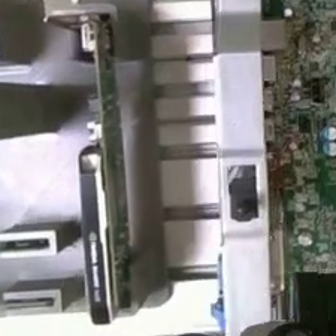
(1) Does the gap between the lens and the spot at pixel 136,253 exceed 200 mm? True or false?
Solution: True.
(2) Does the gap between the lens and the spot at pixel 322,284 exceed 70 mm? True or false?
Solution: True.
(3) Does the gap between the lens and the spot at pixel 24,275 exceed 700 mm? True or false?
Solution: False.
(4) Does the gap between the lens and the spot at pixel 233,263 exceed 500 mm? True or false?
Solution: False.
